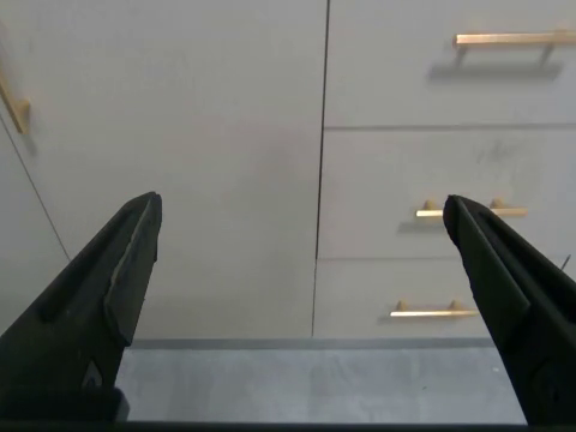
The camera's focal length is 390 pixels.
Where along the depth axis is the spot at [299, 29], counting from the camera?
38.0 cm
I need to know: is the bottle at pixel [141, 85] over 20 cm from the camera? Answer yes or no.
not in the image
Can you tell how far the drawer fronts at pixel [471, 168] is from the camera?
48.2 cm
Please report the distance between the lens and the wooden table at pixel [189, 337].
not in view
